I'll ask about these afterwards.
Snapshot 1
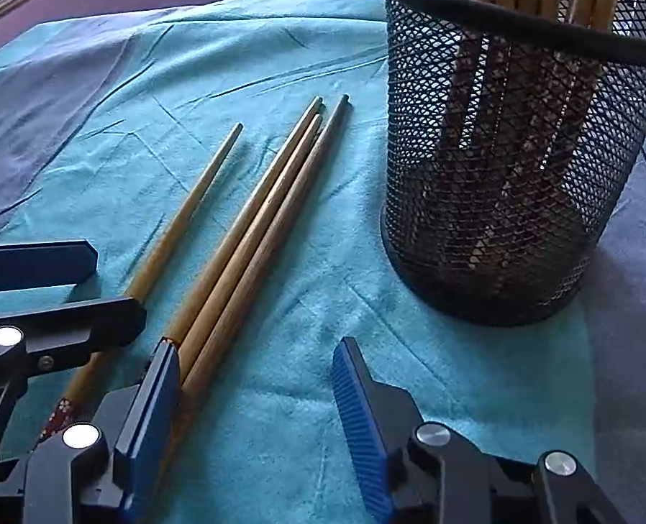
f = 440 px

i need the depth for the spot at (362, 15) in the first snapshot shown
26.7 cm
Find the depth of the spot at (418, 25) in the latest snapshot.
8.4 cm
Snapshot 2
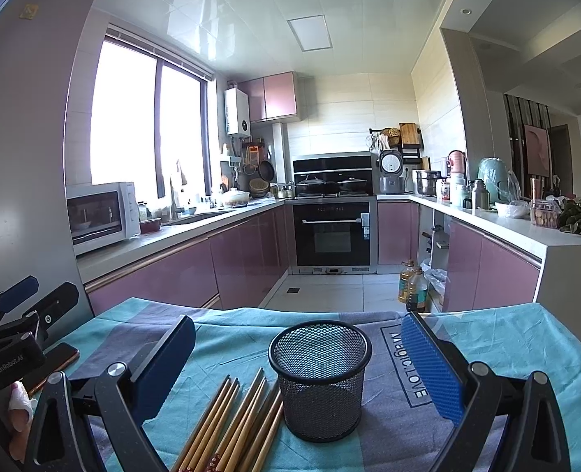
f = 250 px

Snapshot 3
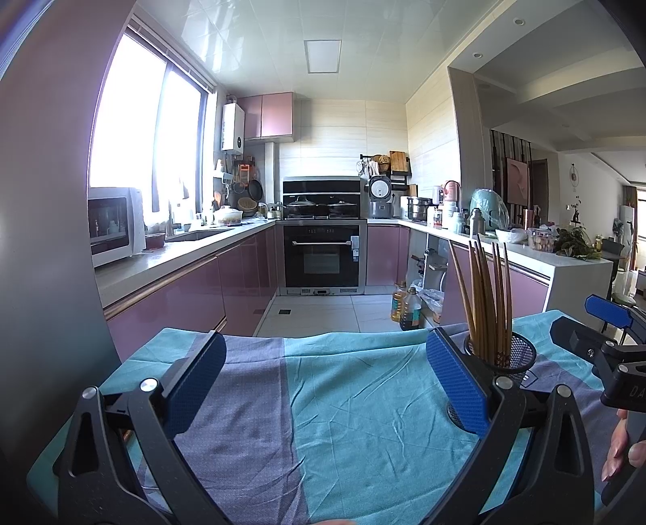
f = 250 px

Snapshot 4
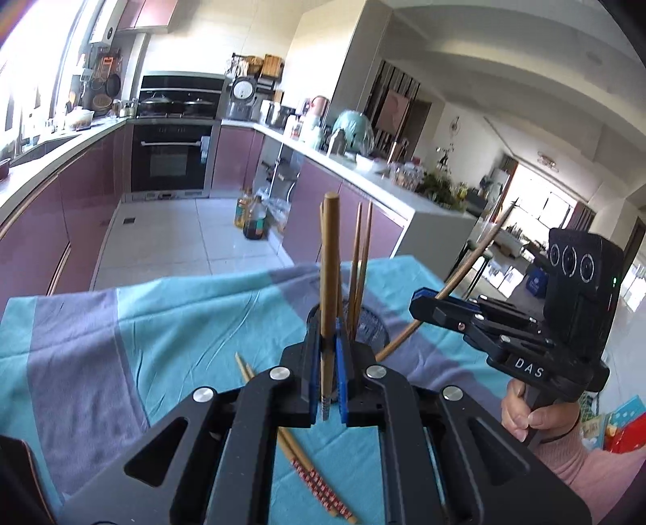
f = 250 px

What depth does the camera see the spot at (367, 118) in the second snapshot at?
263.6 cm
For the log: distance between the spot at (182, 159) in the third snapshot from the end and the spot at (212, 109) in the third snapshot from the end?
67.6 cm
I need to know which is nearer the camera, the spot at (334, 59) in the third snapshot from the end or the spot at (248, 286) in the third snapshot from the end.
The spot at (248, 286) in the third snapshot from the end
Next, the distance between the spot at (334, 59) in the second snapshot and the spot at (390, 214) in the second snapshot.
174.0 cm
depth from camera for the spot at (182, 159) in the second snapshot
204.8 cm
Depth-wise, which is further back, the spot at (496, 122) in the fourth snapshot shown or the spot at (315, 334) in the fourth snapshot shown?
The spot at (496, 122) in the fourth snapshot shown
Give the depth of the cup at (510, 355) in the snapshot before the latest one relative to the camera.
21.4 cm
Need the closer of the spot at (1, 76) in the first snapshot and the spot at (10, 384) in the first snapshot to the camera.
The spot at (10, 384) in the first snapshot
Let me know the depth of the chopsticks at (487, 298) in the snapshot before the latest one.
24.6 cm
